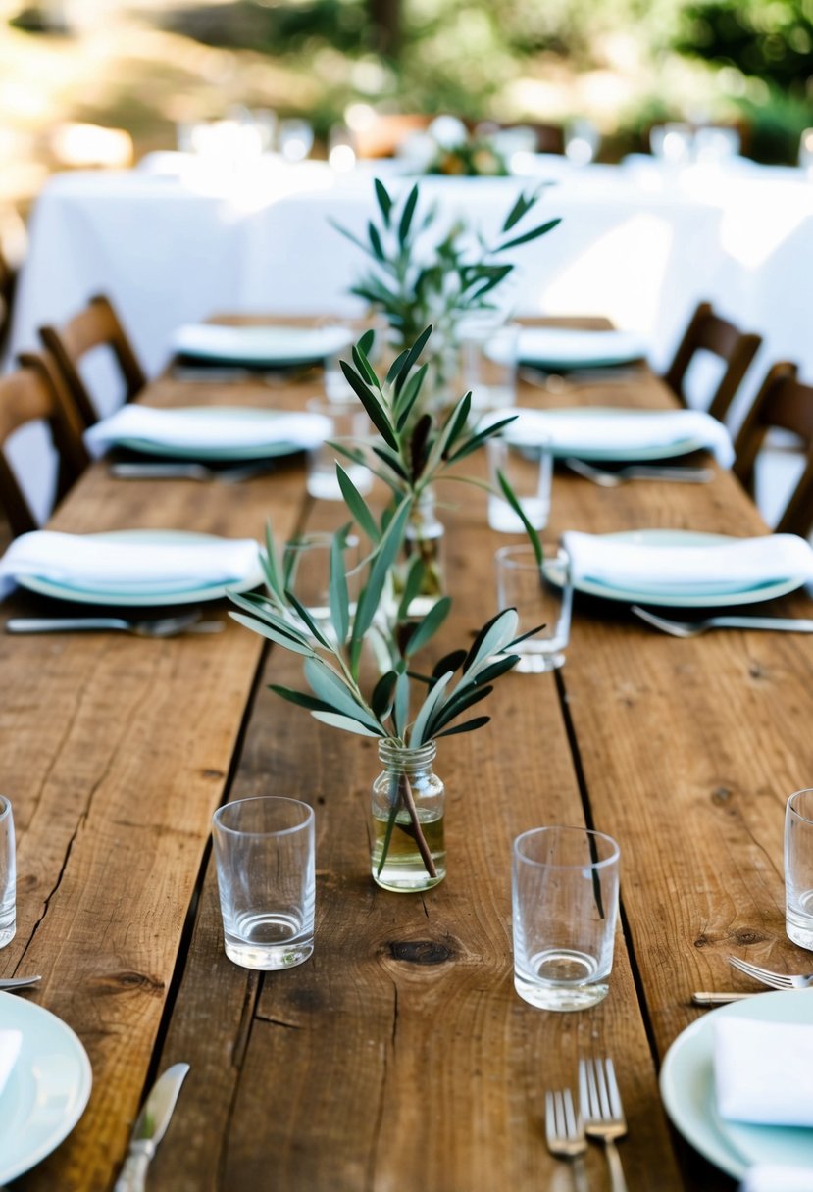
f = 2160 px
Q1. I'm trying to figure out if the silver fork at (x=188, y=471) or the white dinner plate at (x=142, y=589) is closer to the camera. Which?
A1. Measured from the camera, the closer of the silver fork at (x=188, y=471) and the white dinner plate at (x=142, y=589) is the white dinner plate.

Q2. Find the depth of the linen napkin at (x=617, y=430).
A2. The camera sees the linen napkin at (x=617, y=430) at a depth of 2.58 m.

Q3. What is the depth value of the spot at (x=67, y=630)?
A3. From the look of it, the spot at (x=67, y=630) is 2.06 m from the camera.

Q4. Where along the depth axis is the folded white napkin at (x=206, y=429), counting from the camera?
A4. In this image, the depth of the folded white napkin at (x=206, y=429) is roughly 2.57 m.

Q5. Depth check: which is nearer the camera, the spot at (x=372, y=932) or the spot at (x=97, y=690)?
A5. Of the spot at (x=97, y=690) and the spot at (x=372, y=932), the one nearer the lens is the spot at (x=372, y=932).

